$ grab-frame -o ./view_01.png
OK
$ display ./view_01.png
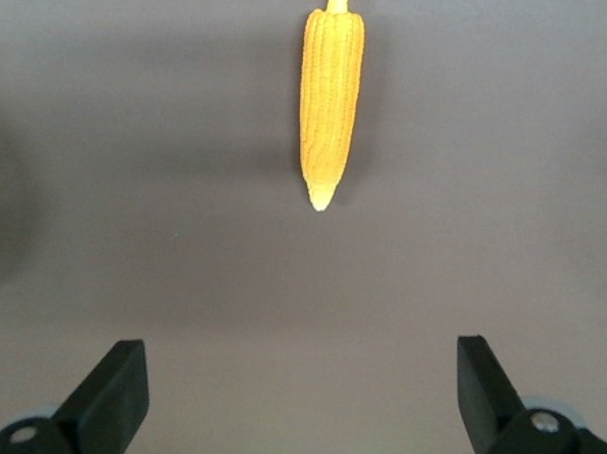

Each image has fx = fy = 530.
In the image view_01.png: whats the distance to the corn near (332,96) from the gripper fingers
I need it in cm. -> 29.8 cm.
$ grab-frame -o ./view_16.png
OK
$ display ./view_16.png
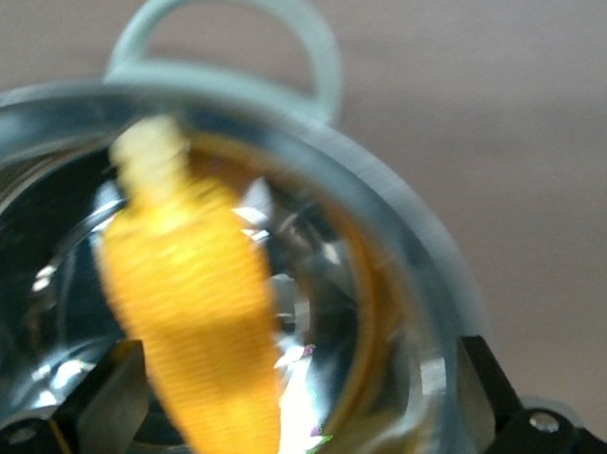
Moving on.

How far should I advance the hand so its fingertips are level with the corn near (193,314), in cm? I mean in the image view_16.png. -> 2.0 cm.
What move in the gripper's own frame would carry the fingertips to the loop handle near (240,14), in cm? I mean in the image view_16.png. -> Left: 4.0 cm; up: 11.9 cm; forward: 13.3 cm.
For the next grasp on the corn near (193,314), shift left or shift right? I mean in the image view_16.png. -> Left.
